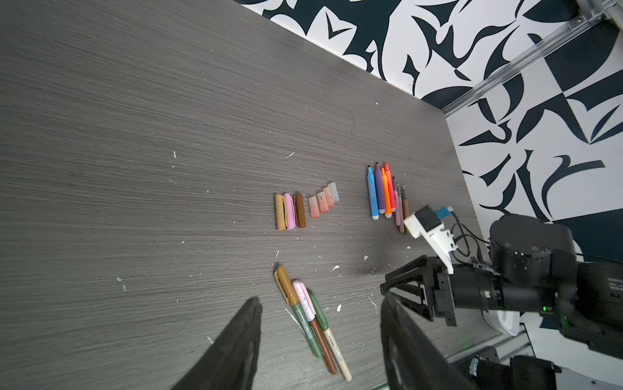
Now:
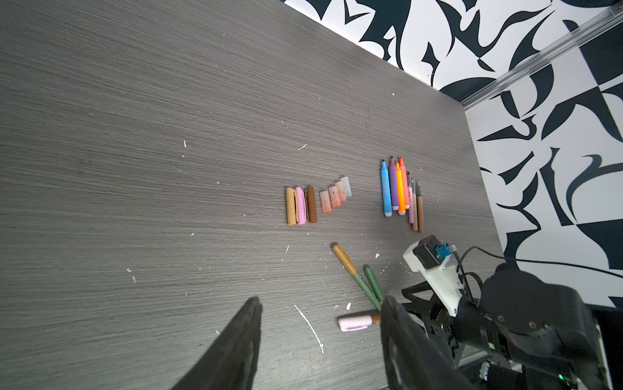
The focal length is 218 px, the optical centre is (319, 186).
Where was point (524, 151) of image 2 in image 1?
[502, 154]
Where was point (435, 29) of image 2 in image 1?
[414, 42]
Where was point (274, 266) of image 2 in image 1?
[265, 270]
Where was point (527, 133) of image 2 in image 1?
[503, 137]
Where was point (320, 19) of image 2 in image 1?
[305, 35]
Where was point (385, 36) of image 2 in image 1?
[367, 50]
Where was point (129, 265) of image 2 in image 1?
[119, 274]
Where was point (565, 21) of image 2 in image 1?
[529, 35]
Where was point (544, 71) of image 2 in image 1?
[515, 79]
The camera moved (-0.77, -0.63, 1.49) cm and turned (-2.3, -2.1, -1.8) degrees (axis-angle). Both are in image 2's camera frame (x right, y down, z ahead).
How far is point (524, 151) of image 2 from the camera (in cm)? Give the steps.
In image 1: (502, 154)
Lens distortion: small
With the camera's turn undone = (502, 154) rotated by (2.3, 2.1, 1.8) degrees = (518, 150)
Shift in x = 518 - 524 = -6 px, too small to triangulate
Depth ~ 70.3 cm
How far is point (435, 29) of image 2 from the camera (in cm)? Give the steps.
In image 1: (414, 42)
Lens distortion: small, but non-square pixels can throw off triangulation
Depth ~ 60.7 cm
